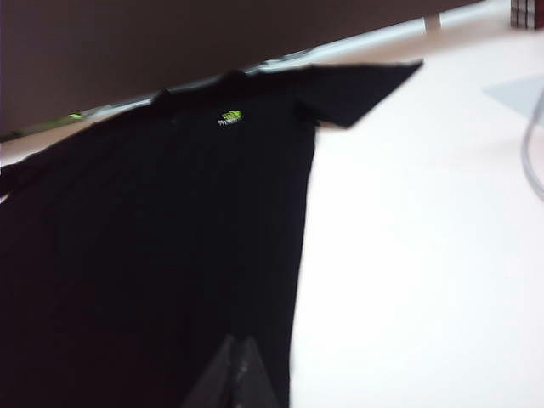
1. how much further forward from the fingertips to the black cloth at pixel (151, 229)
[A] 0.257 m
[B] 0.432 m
[A] 0.257 m
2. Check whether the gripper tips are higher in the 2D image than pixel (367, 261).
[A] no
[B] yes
[A] no
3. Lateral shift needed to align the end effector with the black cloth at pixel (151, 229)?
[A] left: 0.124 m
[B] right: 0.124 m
[A] left: 0.124 m
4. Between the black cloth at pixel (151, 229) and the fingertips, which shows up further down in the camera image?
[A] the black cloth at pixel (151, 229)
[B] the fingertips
[B] the fingertips
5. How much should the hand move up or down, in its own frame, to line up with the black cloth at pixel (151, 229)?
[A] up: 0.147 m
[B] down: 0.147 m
[B] down: 0.147 m
